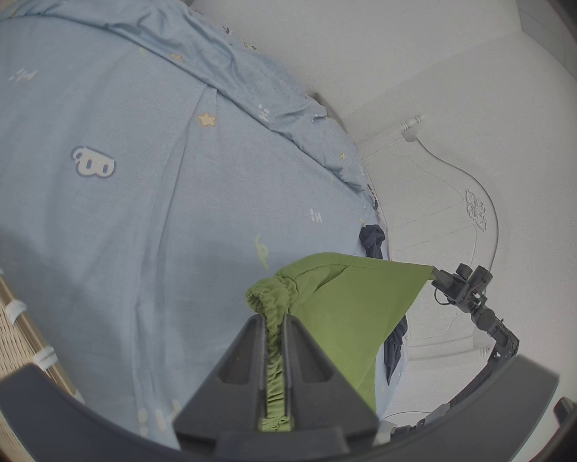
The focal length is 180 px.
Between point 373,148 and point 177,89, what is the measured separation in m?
1.28

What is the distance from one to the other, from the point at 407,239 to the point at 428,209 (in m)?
0.20

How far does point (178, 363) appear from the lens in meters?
0.12

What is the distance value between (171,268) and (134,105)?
0.23 metres

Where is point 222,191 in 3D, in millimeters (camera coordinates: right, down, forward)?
(-91, -56, 233)

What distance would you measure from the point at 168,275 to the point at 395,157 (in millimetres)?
1319

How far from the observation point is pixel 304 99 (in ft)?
1.64

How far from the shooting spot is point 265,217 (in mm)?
284

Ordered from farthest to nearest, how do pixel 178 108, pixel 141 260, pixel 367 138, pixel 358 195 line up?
pixel 367 138
pixel 358 195
pixel 178 108
pixel 141 260

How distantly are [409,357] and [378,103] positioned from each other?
1.85 metres

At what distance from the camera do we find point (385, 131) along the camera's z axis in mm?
1098

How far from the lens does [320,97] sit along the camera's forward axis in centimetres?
119.5

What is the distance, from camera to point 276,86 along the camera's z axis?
0.40 metres

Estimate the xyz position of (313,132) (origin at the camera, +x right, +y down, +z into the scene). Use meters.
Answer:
(0.081, -0.304, 0.501)

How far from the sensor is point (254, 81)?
13.11 inches

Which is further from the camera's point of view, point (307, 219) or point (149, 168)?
point (307, 219)

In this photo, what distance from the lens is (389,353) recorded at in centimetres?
53.2

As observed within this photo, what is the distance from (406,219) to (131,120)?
117.8 centimetres

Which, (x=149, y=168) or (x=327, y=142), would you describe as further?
(x=327, y=142)

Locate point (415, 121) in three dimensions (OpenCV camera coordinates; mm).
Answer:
(888, -735, 941)

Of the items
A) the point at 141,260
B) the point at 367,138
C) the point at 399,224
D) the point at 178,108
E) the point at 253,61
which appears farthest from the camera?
the point at 367,138

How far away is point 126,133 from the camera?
0.459ft
